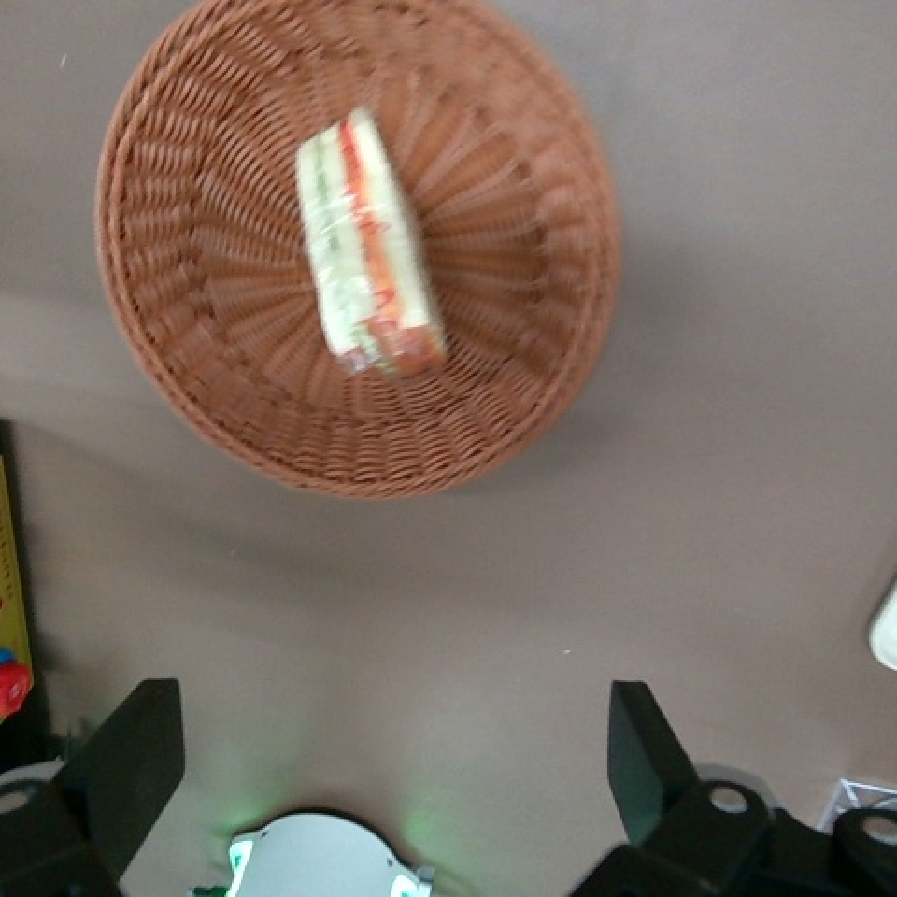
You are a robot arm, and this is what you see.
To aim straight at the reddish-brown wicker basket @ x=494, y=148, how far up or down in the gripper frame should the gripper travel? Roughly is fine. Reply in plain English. Nudge it 7 in up.
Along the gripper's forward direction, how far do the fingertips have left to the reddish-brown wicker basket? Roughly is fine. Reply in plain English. The reddish-brown wicker basket: 11 in.
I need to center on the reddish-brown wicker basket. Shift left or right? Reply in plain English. I'd say right.
